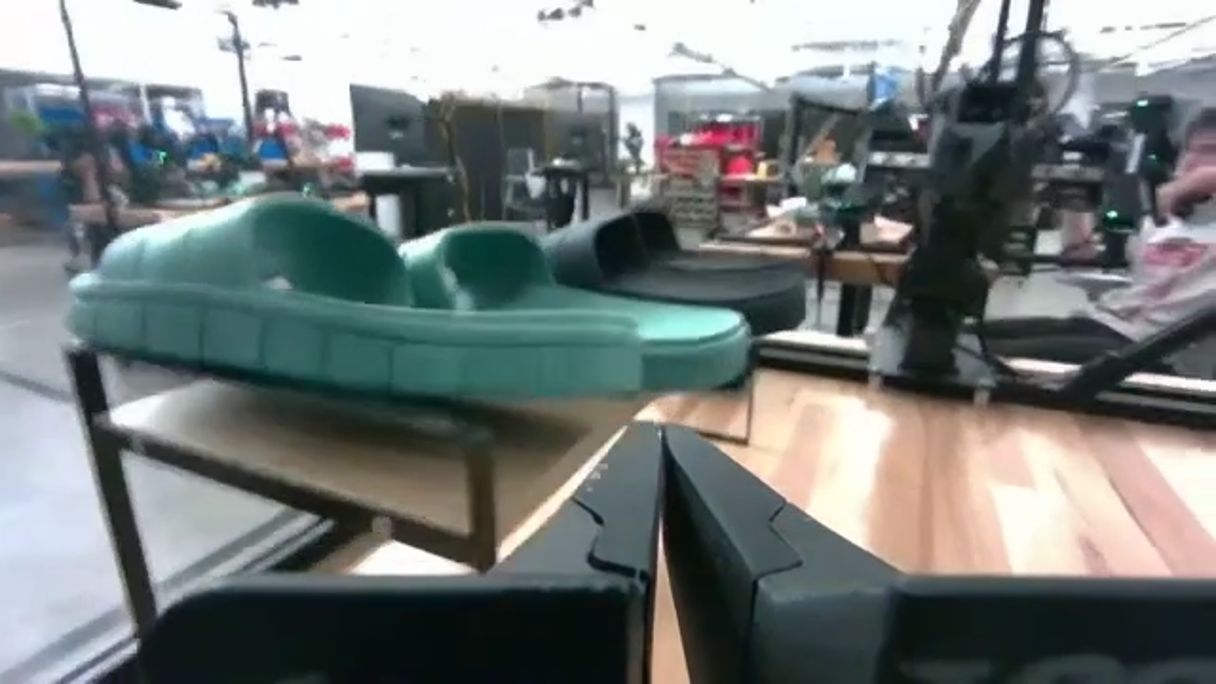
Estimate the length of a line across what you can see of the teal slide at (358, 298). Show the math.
Real span: about 27.3 cm
Edges: (99, 262), (746, 353)
Apparent span = sqrt((746 - 99)^2 + (353 - 262)^2) = 653 px
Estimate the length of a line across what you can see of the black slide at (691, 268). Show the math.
Real span: about 16.2 cm
Edges: (556, 233), (804, 298)
Apparent span = sqrt((804 - 556)^2 + (298 - 233)^2) = 256 px
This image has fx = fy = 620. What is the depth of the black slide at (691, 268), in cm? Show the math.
Distance from the camera = focal length * real span / apparent span = 620 * 16.2 / 256 = 39.2 cm
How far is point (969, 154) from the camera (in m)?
0.519
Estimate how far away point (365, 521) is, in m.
0.201
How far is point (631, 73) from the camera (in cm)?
516.5
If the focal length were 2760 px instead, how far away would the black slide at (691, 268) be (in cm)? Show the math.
Distance from the camera = focal length * real span / apparent span = 2760 * 16.2 / 256 = 174.7 cm
